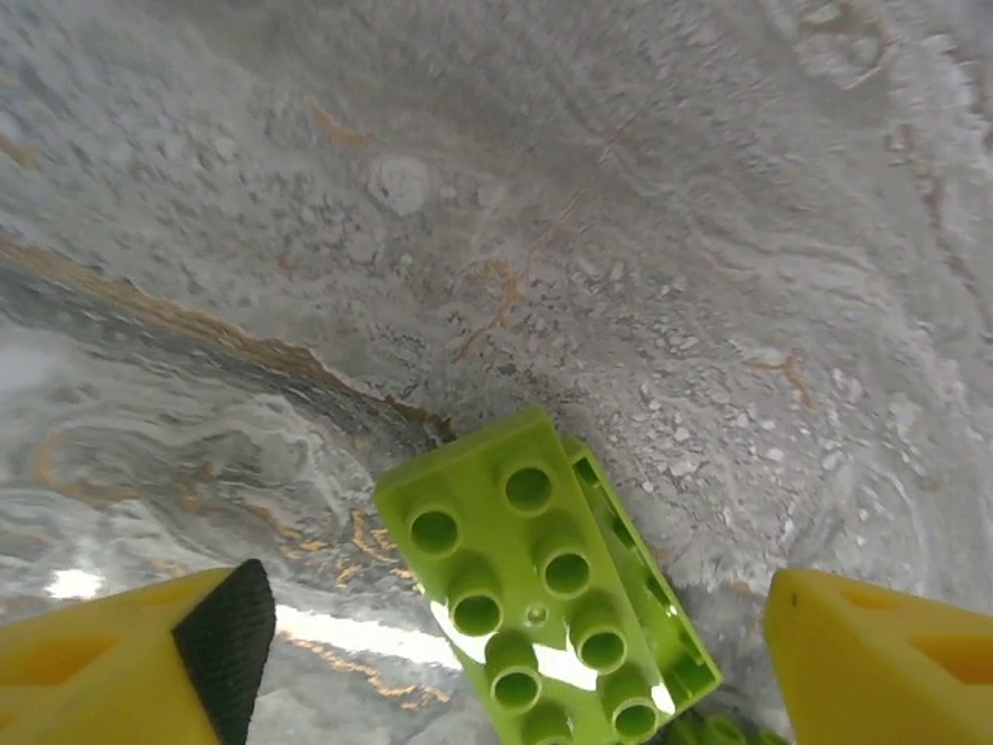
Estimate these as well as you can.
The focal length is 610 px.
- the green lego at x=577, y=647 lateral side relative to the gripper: Right.
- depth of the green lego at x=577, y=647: 10.1 cm.
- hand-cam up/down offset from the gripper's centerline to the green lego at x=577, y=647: 1.4 cm down.
